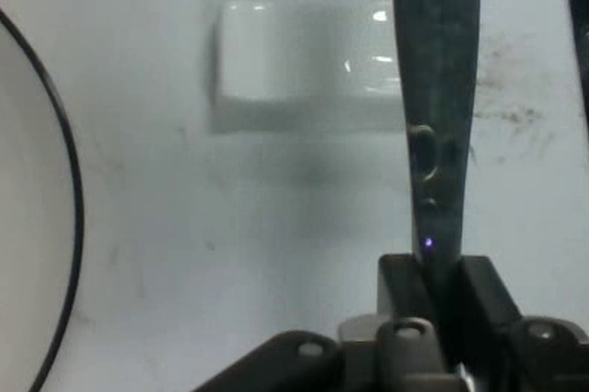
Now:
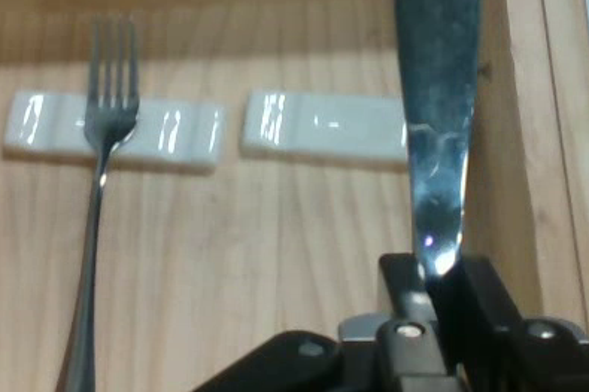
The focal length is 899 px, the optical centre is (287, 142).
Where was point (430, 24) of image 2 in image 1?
moved
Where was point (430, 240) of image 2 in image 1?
moved
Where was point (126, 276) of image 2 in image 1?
out of view
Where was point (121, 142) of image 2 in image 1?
out of view
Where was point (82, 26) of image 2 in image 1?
out of view
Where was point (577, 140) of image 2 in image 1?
out of view
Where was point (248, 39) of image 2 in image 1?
out of view
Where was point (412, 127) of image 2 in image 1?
moved
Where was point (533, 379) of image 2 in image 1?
on the gripper
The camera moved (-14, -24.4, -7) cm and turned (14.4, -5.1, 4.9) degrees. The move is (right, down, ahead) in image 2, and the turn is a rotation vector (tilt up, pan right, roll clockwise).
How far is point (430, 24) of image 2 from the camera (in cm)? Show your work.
Same point in image 1: it moved, so can't triangulate
Depth by eye: about 17.6 cm
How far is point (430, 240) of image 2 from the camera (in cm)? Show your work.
Same point in image 1: it moved, so can't triangulate
Depth by eye: about 17.8 cm
